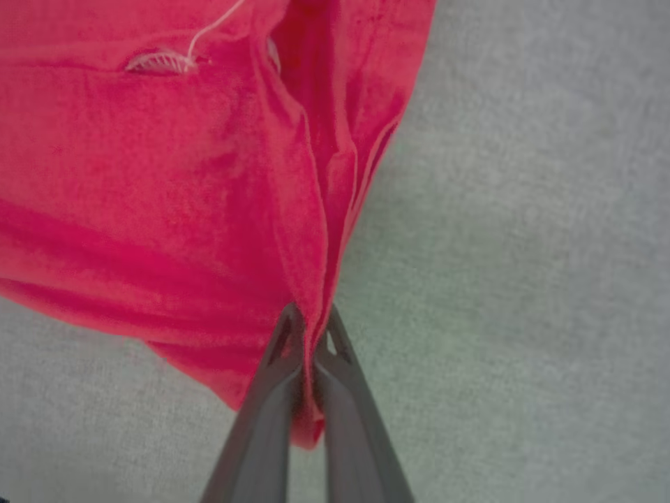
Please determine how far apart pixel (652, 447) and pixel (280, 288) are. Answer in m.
0.169 meters.
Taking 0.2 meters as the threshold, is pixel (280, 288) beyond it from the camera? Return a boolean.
False
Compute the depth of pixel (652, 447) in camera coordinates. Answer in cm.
15.0 centimeters.
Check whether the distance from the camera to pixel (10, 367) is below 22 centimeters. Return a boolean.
True
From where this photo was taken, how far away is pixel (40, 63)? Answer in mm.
106 millimeters.
